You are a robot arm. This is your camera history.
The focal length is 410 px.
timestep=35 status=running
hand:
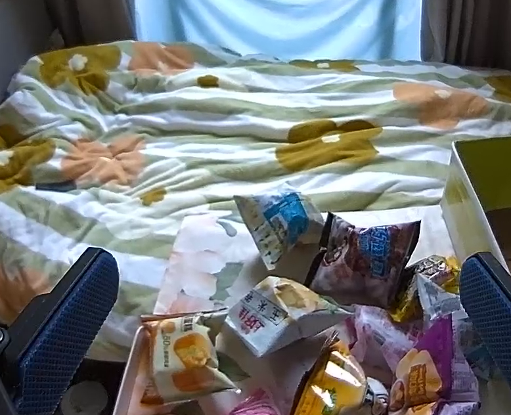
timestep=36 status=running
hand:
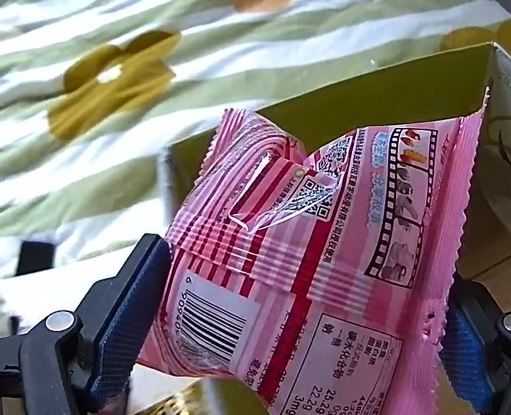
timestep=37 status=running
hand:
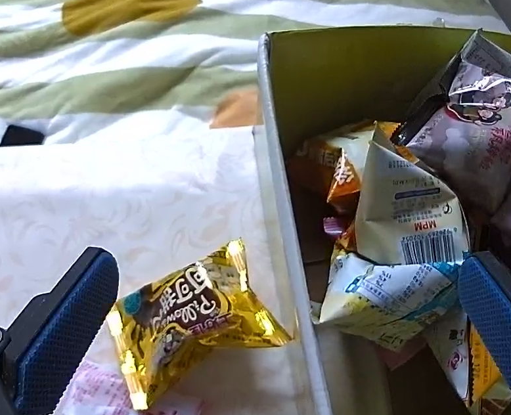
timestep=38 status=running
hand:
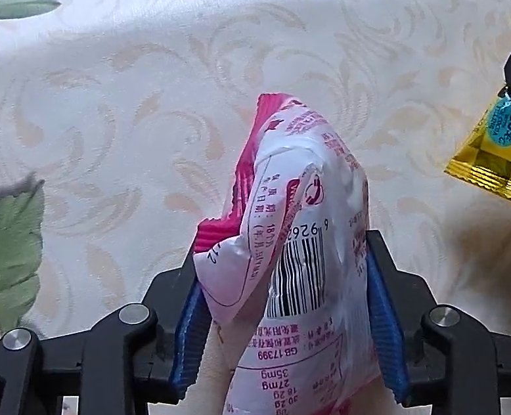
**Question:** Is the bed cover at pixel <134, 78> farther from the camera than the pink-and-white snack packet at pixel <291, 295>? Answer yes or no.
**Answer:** Yes

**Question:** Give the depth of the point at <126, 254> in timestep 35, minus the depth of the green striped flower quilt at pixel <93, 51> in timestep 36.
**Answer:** 12.0 cm

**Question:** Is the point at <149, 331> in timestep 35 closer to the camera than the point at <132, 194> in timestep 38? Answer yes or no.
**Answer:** No

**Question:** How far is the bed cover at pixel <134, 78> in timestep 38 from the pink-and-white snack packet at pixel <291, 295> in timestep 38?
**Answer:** Roughly 10.6 cm

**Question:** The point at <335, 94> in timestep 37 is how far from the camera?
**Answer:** Roughly 30.1 cm

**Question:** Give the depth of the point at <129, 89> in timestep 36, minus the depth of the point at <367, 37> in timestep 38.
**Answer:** 49.3 cm

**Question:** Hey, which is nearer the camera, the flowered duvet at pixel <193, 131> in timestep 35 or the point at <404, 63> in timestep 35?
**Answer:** The flowered duvet at pixel <193, 131> in timestep 35

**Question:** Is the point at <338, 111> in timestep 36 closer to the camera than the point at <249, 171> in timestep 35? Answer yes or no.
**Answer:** Yes

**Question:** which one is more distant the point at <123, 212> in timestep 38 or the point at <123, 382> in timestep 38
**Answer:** The point at <123, 212> in timestep 38

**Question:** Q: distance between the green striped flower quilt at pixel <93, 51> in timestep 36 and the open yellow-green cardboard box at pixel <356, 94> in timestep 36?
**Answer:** Roughly 66.5 cm

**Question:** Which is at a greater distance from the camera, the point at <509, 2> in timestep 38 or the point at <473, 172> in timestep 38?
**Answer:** The point at <509, 2> in timestep 38

